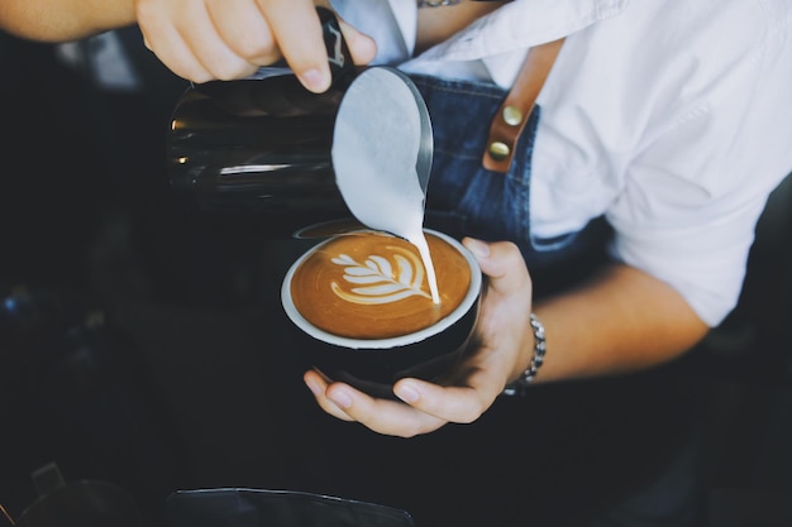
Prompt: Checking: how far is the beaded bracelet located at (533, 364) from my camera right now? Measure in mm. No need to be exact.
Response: 604 millimetres.

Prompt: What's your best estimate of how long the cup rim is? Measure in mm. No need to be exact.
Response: 93 millimetres.

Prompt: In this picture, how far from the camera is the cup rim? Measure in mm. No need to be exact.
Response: 485 millimetres.

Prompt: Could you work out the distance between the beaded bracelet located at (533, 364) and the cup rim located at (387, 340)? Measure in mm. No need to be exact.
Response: 146 millimetres.

